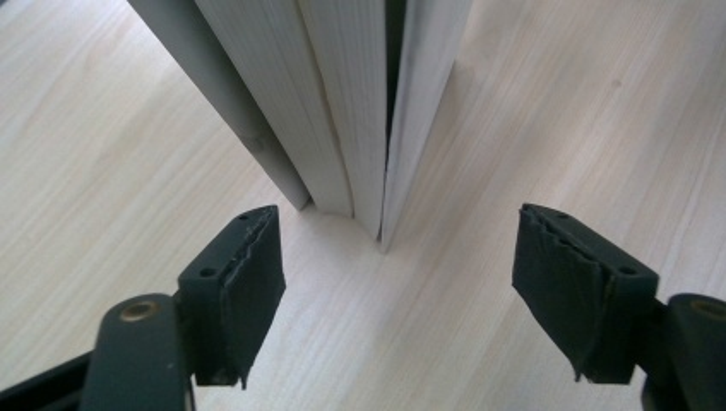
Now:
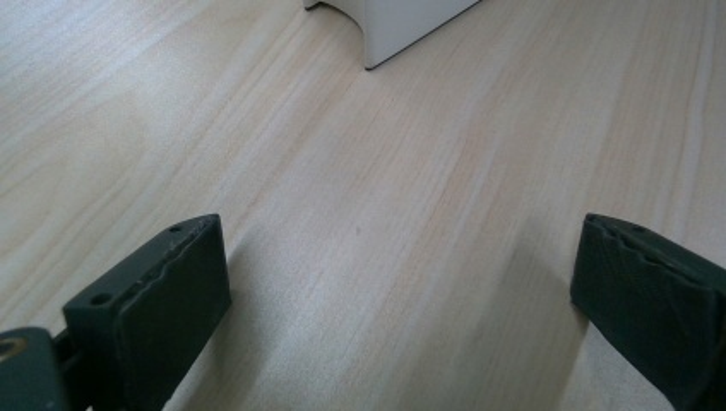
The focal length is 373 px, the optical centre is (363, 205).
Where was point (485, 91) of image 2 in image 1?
hidden
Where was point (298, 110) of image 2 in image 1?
[440, 228]
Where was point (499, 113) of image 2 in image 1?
hidden
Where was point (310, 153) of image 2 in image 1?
[449, 257]
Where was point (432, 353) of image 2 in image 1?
[514, 370]
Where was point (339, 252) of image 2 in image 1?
[467, 316]
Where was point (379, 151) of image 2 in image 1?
[487, 257]
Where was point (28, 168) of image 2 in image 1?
[301, 260]
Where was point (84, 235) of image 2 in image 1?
[338, 299]
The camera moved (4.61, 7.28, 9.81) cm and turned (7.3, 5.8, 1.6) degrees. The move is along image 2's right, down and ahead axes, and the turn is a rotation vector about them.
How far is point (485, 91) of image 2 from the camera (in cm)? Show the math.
Match in image 1: hidden, so can't triangulate
Depth ≈ 12.8 cm
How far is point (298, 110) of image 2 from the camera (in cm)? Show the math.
Match in image 1: (440, 228)
Lens distortion: small
Corrected for the turn = (440, 228) rotated by (-7.3, -5.8, -1.6) degrees = (403, 274)
Disparity in y = 274 - 110 = 164 px
Pixels from centre = 274 - 205 = 69 px
Depth = (focal length * move down - pixels from centre * move ahead) / disparity = (373 * 7.28 - 69 * 9.81) / 164 = (2715.44 - 676.89) / 164 = 2038.55 / 164 = 12.4 cm
